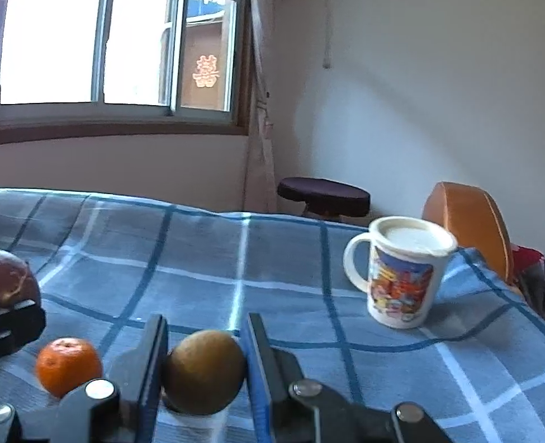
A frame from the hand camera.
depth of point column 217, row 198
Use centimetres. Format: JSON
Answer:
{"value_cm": 233.7}
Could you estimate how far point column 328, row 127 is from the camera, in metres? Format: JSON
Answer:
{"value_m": 2.527}
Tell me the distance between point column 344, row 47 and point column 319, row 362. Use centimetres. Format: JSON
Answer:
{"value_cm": 255.0}
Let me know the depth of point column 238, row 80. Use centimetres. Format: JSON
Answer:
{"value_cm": 232.7}
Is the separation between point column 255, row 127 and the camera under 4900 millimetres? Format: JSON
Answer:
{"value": true}
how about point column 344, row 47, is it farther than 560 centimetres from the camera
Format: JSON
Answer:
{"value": false}
